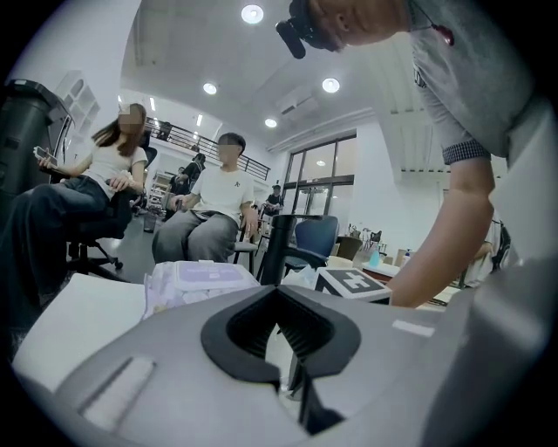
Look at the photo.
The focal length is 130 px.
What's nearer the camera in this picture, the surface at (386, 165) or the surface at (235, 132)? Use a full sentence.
Looking at the surface at (386, 165) and the surface at (235, 132), what sits nearer the lens is the surface at (386, 165).

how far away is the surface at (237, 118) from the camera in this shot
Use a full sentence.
The camera sees the surface at (237, 118) at a depth of 15.7 feet.

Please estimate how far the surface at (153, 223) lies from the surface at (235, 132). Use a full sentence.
The surface at (153, 223) and the surface at (235, 132) are 17.8 feet apart.

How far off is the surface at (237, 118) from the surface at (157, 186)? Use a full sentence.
Between the surface at (157, 186) and the surface at (237, 118), the distance is 14.2 feet.

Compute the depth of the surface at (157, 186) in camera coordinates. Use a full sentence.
In this image, the depth of the surface at (157, 186) is roughly 12.8 feet.

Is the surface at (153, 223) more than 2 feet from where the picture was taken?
yes

